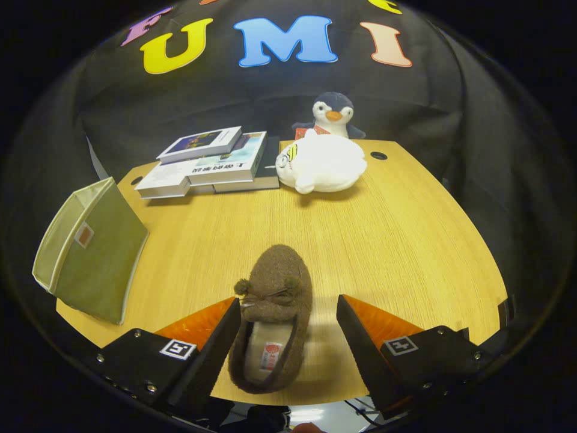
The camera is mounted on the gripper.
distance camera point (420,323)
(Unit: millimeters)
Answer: Looks like 201 mm.
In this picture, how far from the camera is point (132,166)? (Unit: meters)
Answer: Somewhere near 0.747 m.
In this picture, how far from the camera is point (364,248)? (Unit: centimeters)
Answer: It's 31.4 cm away.
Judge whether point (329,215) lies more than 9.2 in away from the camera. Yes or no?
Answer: Yes.
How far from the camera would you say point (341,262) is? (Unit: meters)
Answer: Maybe 0.300 m.
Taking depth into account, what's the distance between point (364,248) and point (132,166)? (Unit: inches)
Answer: roughly 42.8 in
